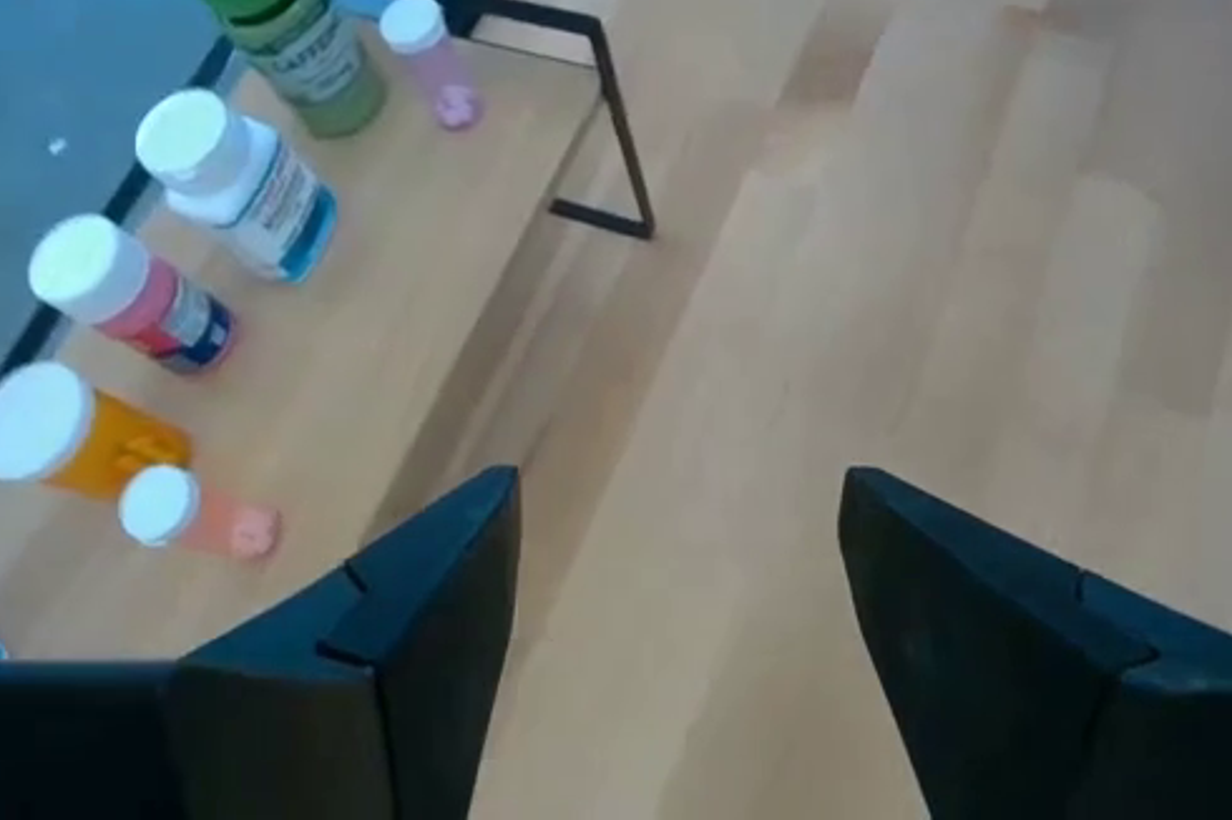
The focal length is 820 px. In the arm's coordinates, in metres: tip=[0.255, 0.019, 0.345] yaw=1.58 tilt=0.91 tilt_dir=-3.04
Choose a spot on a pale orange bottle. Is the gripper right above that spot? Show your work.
Pale orange bottle: pixel (177, 514)
Spot straight below the gripper: (712, 783)
Offset right in the image ≈ -0.174 m
Offset up in the image ≈ 0.065 m
Image right, in the arm's axes = (cos(yaw), sin(yaw)) = (cos(1.58), sin(1.58)) = (-0.009, 1.000)
Image up, in the arm's axes = (-sin(yaw), cos(yaw)) = (-1.000, -0.009)
Move = offset right × image right + offset up × image up = -0.174 × (-0.009, 1.000) + 0.065 × (-1.000, -0.009) = (-0.063, -0.175) m
Goal = tip + move = (0.255, 0.019) + (-0.063, -0.175) = (0.192, -0.156) m
Distance to move = √((-0.063)² + (-0.175)²) = 0.186 m
Lined up (within 0.02 m)? 0.186 ≥ 0.02, so no
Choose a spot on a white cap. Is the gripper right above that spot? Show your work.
White cap: pixel (31, 426)
Spot straight below the gripper: (712, 783)
Offset right in the image ≈ -0.237 m
Offset up in the image ≈ 0.098 m
Image right, in the arm's axes = (cos(yaw), sin(yaw)) = (cos(1.58), sin(1.58)) = (-0.009, 1.000)
Image up, in the arm's axes = (-sin(yaw), cos(yaw)) = (-1.000, -0.009)
Move = offset right × image right + offset up × image up = -0.237 × (-0.009, 1.000) + 0.098 × (-1.000, -0.009) = (-0.096, -0.238) m
Goal = tip + move = (0.255, 0.019) + (-0.096, -0.238) = (0.159, -0.219) m
Distance to move = √((-0.096)² + (-0.238)²) = 0.257 m
Lined up (within 0.02 m)? 0.257 ≥ 0.02, so no
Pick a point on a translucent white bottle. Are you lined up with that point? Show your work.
Translucent white bottle: pixel (237, 179)
Spot straight below the gripper: (712, 783)
Offset right in the image ≈ -0.172 m
Offset up in the image ≈ 0.197 m
Image right, in the arm's axes = (cos(yaw), sin(yaw)) = (cos(1.58), sin(1.58)) = (-0.009, 1.000)
Image up, in the arm's axes = (-sin(yaw), cos(yaw)) = (-1.000, -0.009)
Move = offset right × image right + offset up × image up = -0.172 × (-0.009, 1.000) + 0.197 × (-1.000, -0.009) = (-0.195, -0.174) m
Goal = tip + move = (0.255, 0.019) + (-0.195, -0.174) = (0.060, -0.155) m
Distance to move = √((-0.195)² + (-0.174)²) = 0.261 m
Lined up (within 0.02 m)? 0.261 ≥ 0.02, so no
